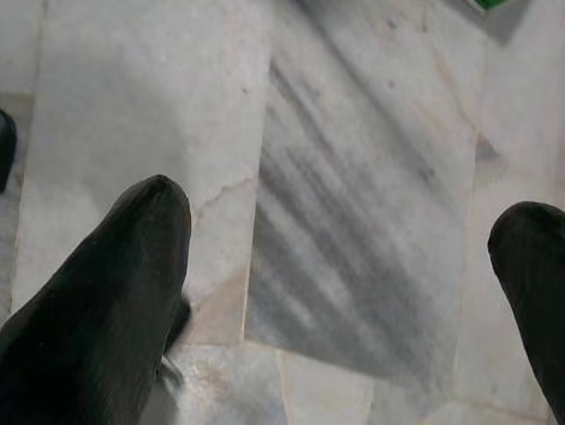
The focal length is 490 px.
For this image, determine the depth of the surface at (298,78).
About 669 millimeters from the camera.
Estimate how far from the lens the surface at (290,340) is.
678 millimeters from the camera.
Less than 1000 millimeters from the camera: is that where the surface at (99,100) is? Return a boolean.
true
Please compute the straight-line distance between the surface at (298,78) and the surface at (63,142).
roughly 317 millimeters
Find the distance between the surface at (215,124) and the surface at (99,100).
149 millimeters
